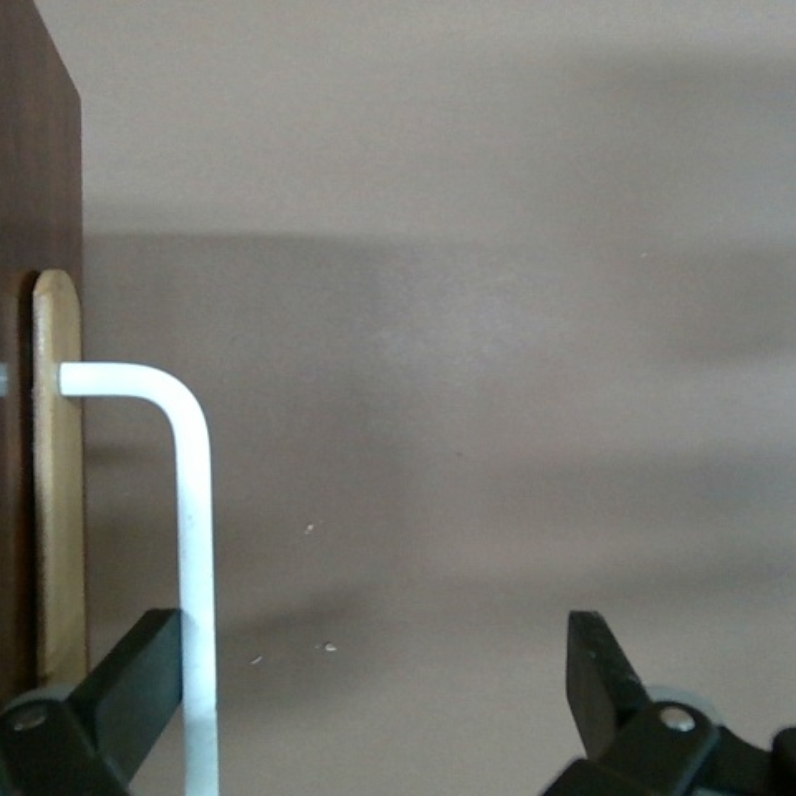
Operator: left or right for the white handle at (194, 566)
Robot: left
